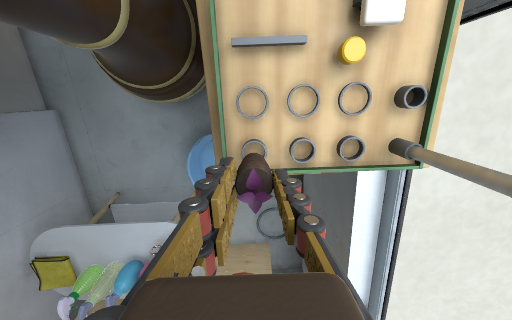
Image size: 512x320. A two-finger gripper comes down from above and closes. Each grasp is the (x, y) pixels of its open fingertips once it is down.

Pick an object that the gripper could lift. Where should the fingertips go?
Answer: [[341, 32], [352, 73]]

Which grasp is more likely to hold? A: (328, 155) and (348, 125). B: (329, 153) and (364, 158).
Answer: B

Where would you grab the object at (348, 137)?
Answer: [[331, 142], [368, 148]]

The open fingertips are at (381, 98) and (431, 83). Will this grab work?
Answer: Yes

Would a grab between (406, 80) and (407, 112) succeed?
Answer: Yes

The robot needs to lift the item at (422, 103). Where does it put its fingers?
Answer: [[402, 116], [411, 76]]

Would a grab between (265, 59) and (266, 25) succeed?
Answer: Yes

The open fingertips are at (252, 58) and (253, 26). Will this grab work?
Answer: Yes

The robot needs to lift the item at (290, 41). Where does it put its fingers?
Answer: [[268, 56], [269, 28]]

